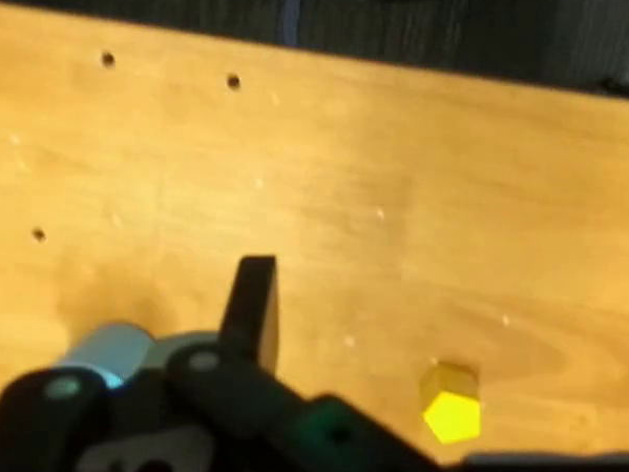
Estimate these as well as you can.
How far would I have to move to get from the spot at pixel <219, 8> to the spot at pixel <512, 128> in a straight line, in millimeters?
Somewhere around 899 mm.
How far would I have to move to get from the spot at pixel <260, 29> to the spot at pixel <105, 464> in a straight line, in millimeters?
Somewhere around 1237 mm.
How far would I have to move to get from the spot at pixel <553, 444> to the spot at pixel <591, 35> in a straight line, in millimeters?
Somewhere around 880 mm.
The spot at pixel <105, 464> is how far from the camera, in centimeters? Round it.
The spot at pixel <105, 464> sits about 11 cm away.
